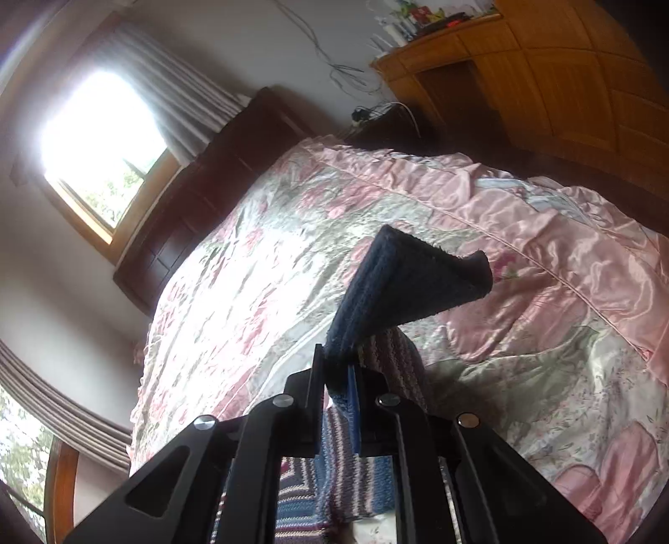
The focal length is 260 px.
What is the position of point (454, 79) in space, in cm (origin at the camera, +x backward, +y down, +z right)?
(-117.1, -139.2, 81.7)

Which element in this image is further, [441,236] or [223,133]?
[223,133]

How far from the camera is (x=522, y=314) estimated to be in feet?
0.741

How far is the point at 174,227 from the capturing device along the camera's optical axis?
1.467 metres

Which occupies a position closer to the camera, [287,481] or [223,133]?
[287,481]

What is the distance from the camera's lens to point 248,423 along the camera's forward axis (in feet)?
0.213

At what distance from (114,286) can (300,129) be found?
6.138ft

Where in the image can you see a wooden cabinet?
(523, 84)

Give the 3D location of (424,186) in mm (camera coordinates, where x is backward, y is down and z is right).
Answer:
(-491, -210, 191)

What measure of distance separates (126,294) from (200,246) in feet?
2.918

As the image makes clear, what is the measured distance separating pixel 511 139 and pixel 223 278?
1.709 meters

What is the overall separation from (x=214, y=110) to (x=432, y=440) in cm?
178.7

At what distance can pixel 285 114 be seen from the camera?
1345 mm

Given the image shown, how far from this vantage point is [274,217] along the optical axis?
100.6 centimetres

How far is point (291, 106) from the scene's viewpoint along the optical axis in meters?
1.397

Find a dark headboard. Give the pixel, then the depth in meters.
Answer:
(201, 188), 1.420 meters

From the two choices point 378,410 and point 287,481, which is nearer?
point 378,410

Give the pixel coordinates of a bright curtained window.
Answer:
(100,138)

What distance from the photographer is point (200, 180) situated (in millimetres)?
1398

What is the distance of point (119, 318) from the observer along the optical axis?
1652mm
